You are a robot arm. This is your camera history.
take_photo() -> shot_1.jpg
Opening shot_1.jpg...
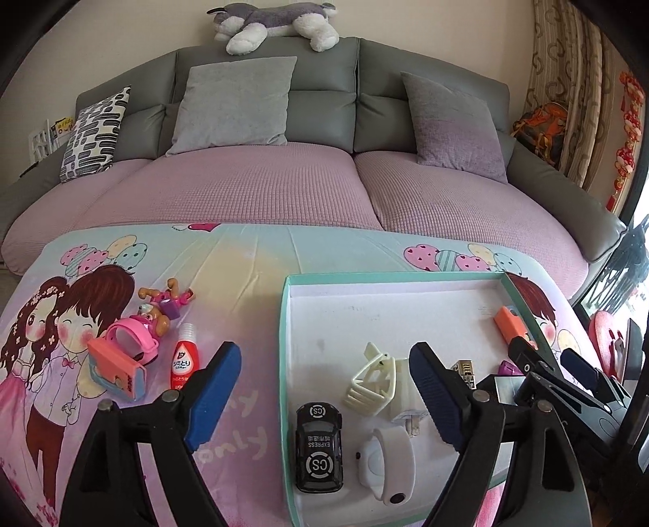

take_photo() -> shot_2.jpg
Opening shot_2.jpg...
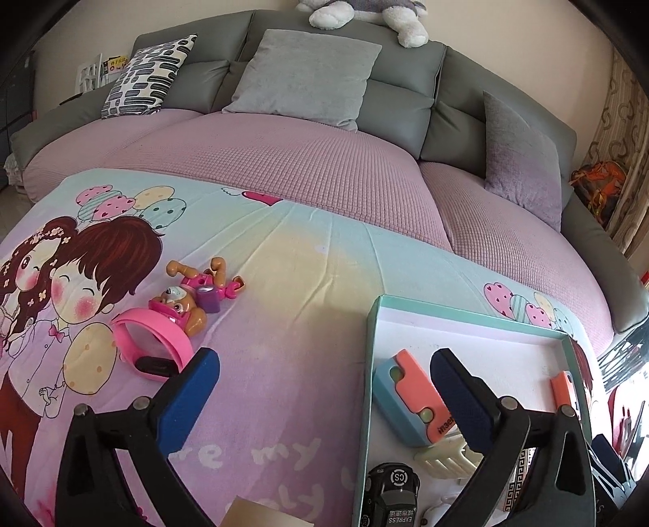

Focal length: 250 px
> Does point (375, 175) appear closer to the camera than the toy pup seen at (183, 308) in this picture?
No.
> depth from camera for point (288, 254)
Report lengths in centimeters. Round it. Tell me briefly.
Somewhere near 23 cm.
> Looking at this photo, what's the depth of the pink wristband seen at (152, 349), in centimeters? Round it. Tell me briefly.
Roughly 15 cm.
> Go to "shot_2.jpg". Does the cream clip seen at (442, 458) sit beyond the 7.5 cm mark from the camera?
Yes.
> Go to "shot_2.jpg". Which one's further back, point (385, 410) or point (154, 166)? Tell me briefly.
point (154, 166)
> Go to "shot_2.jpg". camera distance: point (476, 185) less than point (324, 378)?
No.
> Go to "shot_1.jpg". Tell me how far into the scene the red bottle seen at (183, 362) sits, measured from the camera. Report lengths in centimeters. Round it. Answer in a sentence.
That's 18 cm.
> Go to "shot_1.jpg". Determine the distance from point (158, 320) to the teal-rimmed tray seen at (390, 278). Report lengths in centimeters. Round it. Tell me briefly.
approx 24 cm
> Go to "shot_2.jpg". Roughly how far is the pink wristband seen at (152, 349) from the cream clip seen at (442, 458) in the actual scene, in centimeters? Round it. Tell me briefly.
Around 21 cm, point to point.
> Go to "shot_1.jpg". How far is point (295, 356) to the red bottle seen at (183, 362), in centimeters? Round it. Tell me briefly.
Estimated: 10 cm.
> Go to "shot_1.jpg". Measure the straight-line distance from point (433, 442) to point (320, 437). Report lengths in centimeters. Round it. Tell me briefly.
Approximately 10 cm.
